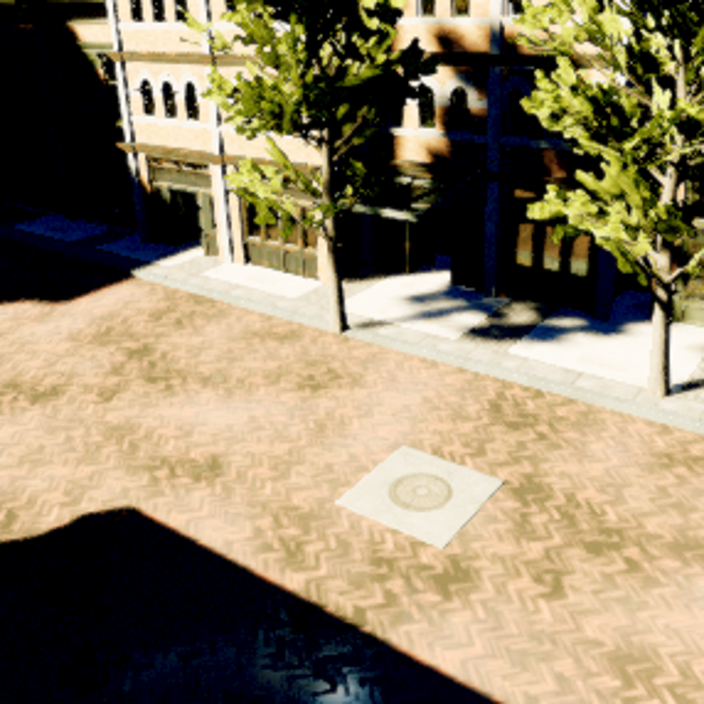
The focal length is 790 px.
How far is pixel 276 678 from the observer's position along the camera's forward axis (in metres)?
10.2

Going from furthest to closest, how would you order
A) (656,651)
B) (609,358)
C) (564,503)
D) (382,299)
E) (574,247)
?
(382,299)
(574,247)
(609,358)
(564,503)
(656,651)

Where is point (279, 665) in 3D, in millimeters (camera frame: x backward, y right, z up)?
(-10383, -902, -3881)

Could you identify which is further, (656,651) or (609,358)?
(609,358)

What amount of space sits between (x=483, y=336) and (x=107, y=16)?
53.3ft

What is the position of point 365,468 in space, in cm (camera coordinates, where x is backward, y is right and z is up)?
(-1417, 25, -198)

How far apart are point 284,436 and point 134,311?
8033mm

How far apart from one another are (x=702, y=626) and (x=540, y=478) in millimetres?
3635

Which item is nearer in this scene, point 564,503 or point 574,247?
point 564,503

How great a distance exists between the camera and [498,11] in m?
17.5

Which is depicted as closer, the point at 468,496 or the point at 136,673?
the point at 136,673

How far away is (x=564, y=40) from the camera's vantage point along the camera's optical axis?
12.9 metres

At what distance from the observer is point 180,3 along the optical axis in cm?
2163

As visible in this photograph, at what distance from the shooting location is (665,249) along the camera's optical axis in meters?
14.6

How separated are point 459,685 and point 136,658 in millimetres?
4108

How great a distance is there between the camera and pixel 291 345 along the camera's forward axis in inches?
743

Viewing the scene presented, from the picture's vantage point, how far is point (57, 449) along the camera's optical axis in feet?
49.8

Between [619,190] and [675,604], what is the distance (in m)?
7.05

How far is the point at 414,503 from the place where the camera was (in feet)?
43.3

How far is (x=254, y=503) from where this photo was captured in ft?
44.0

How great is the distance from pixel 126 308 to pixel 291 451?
349 inches

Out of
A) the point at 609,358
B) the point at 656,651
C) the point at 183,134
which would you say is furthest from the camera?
the point at 183,134

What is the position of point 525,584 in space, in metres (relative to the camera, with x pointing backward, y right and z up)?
(-11.45, 2.46, -3.20)
